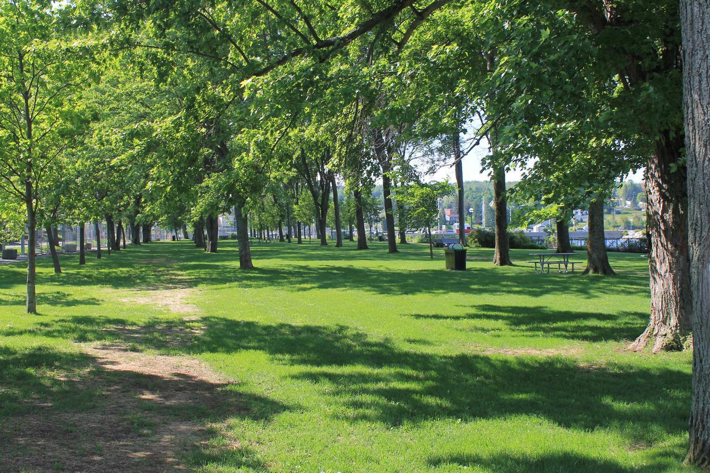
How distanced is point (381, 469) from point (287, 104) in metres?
4.86

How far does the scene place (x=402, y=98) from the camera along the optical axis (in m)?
9.47

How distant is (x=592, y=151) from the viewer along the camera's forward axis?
8.43m

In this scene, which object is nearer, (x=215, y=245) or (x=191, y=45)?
(x=191, y=45)

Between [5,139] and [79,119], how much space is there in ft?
4.79

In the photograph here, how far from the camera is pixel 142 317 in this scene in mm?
11680

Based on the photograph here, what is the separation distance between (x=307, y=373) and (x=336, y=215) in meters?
44.7

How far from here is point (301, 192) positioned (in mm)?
67062

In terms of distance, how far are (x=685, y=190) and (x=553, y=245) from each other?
3882 cm

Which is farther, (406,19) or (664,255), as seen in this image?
(406,19)

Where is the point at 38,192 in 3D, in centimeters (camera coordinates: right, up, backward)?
(-697, 97, -1226)

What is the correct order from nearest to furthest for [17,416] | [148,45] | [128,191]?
[17,416] → [148,45] → [128,191]

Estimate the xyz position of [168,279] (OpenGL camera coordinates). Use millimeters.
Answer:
(-6986, -1614, -20891)

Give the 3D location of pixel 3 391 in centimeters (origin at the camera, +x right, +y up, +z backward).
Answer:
(-375, -165, -595)

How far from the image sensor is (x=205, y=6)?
8812 mm

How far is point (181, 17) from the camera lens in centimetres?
794

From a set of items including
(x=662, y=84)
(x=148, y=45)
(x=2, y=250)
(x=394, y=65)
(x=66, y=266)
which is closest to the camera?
(x=662, y=84)

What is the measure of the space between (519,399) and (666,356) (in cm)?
313

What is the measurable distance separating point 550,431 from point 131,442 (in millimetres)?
3618

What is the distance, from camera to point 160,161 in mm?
8609

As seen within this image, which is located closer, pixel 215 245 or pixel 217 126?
pixel 217 126

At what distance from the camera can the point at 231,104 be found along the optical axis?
879cm

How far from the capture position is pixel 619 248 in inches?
1569
